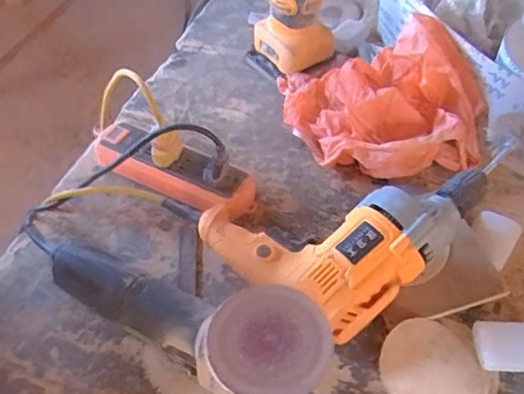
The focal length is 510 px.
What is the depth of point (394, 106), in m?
0.58
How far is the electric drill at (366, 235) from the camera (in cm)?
54.4
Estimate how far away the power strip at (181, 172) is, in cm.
60.8
